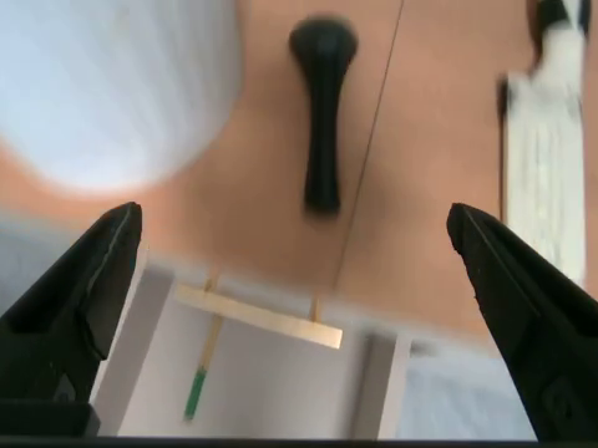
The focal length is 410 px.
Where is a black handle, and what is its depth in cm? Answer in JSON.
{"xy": [320, 112], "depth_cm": 22.7}
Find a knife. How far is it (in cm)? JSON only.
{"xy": [551, 162], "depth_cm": 21.5}
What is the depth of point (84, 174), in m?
0.21
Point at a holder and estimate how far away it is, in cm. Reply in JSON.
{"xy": [107, 86], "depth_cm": 17.2}
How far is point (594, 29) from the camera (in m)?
0.26
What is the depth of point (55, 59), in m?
0.15
